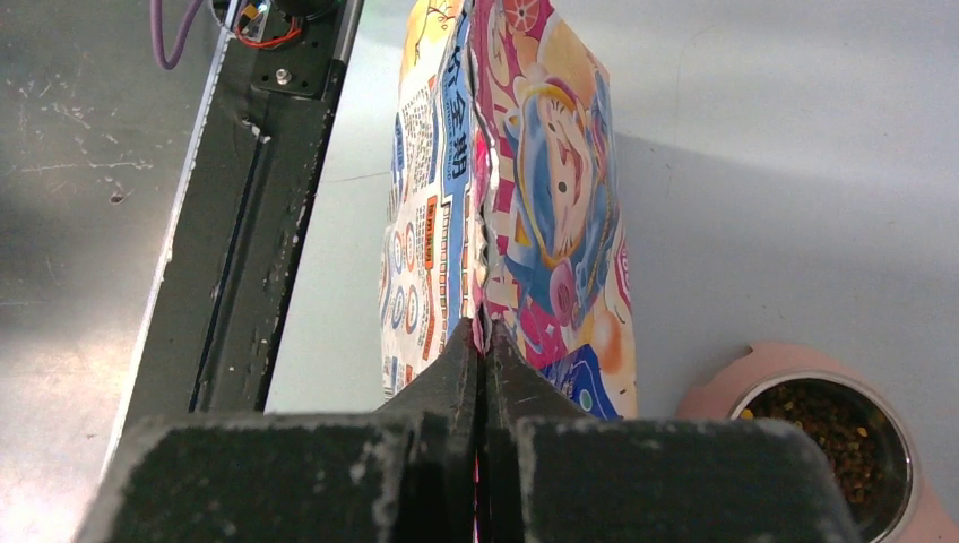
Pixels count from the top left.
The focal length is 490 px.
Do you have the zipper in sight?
No.
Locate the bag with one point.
(509, 204)
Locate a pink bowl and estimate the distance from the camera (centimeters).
(724, 390), 36.4 cm
